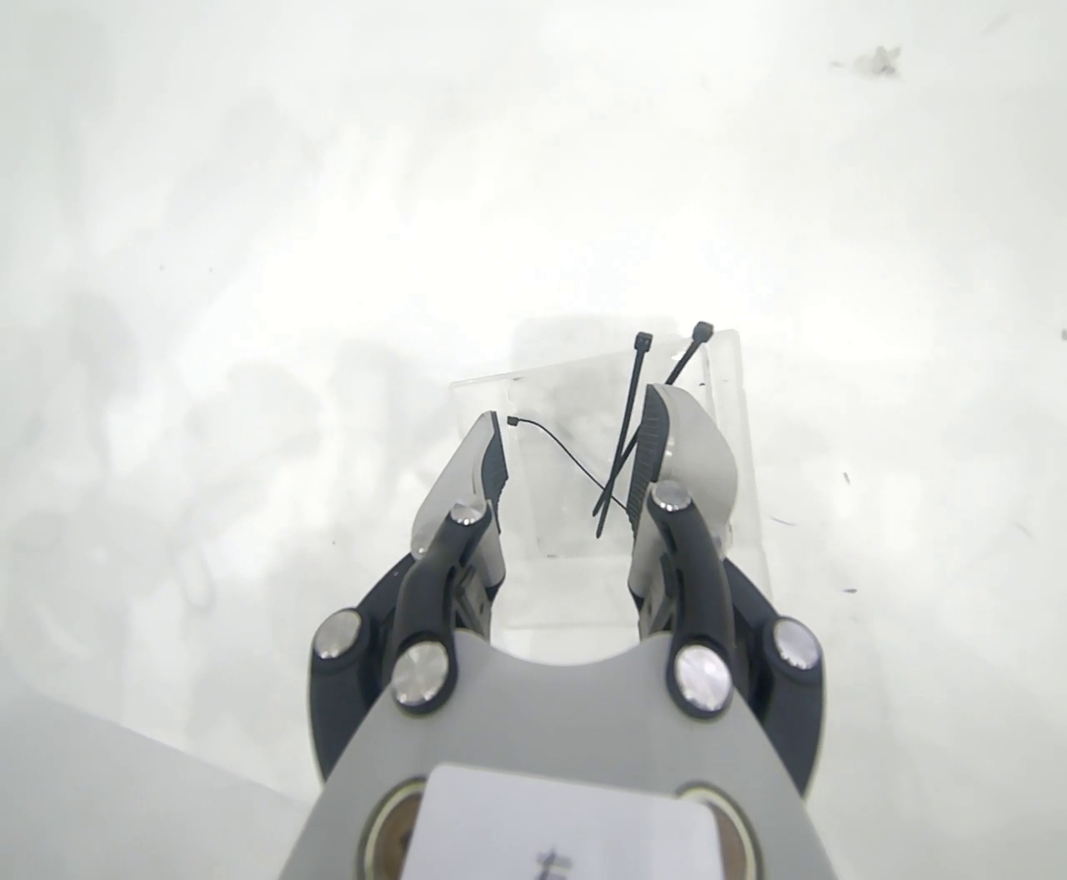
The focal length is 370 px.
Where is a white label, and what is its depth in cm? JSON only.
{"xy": [483, 823], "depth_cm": 4.3}
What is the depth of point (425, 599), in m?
0.07
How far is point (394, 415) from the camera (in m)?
0.18
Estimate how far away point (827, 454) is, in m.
0.14
